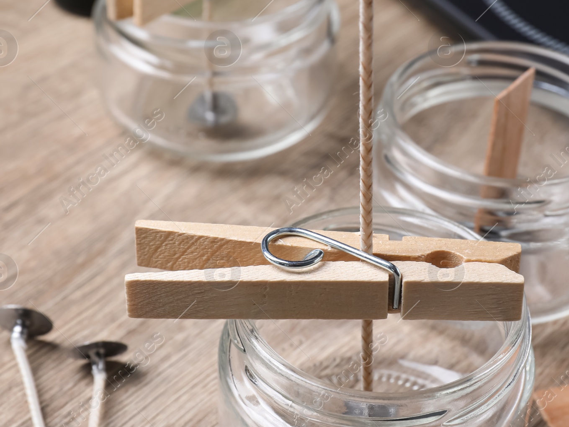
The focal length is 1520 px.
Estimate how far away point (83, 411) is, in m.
0.35
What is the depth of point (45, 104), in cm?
43.1
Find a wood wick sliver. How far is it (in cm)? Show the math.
Position in the image: (506, 139)
Edges: (478, 231), (530, 67)
Size in pixels = sqrt((530 - 478)**2 + (231 - 67)**2) = 172 px
Real size ~ 4.2 cm
Distance = focal length * real size / size in pixels = 1520 * 4.2 / 172 = 37.1 cm
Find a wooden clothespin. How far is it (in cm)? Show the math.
Position in the image: (325, 275)
Edges: (126, 278), (520, 281)
Size in pixels = sqrt((520 - 126)**2 + (281 - 278)**2) = 394 px
Real size ~ 8.0 cm
Distance = focal length * real size / size in pixels = 1520 * 8.0 / 394 = 30.9 cm
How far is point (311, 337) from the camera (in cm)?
35.7
